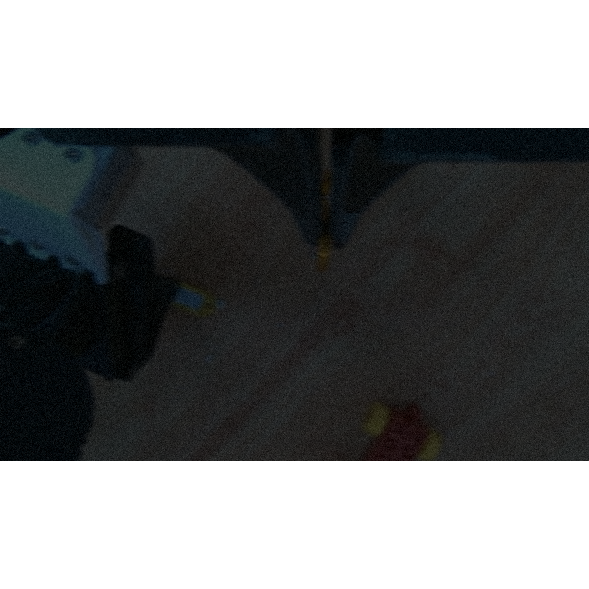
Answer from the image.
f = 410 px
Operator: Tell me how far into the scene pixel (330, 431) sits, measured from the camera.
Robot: Seen from the camera, pixel (330, 431) lies at a depth of 36.2 cm.
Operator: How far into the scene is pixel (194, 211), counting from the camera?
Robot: From the viewpoint of this photo, pixel (194, 211) is 34.5 cm away.
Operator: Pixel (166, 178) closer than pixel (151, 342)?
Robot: no
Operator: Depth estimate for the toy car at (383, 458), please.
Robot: The toy car at (383, 458) lies at roughly 32.6 cm from the camera.
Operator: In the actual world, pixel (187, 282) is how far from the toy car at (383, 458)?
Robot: The straight-line distance between pixel (187, 282) and the toy car at (383, 458) is 21.8 cm.
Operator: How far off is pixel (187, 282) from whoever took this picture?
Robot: The depth of pixel (187, 282) is 35.6 cm.
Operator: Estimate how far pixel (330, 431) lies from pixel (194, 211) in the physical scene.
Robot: Going straight from pixel (194, 211) to pixel (330, 431) covers 22.3 cm.
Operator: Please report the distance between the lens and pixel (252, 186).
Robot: Pixel (252, 186) appears at a camera distance of 33.6 cm.
